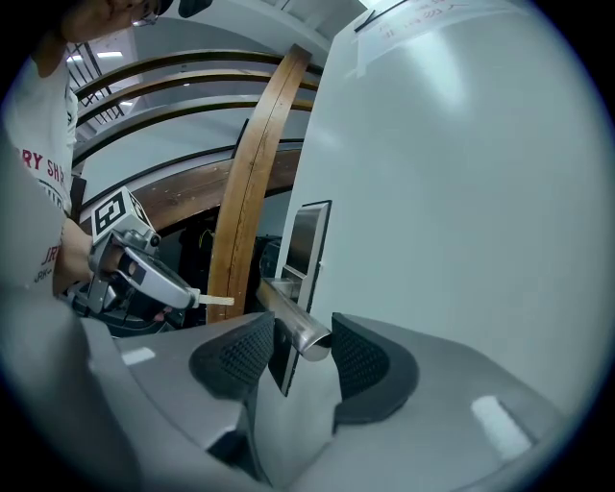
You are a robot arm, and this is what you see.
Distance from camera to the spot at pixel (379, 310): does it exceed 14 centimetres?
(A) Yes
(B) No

B

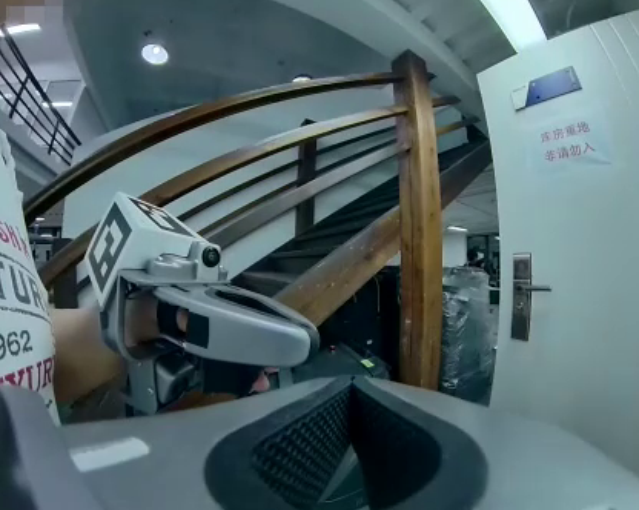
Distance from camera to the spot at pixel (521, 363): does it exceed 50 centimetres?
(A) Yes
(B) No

A

